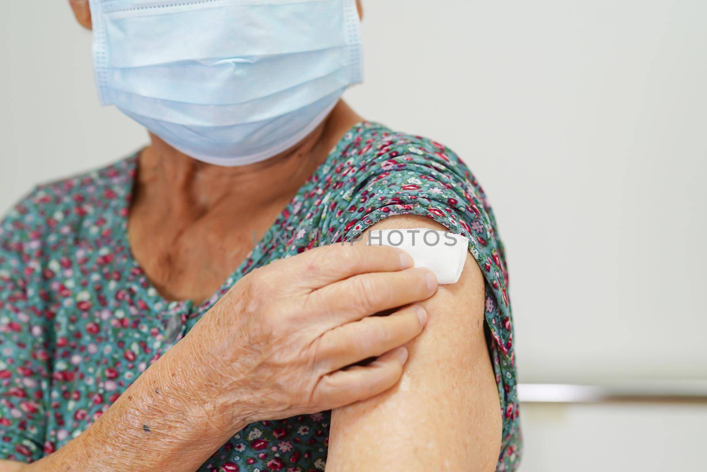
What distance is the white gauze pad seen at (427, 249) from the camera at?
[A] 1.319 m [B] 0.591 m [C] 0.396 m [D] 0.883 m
[B]

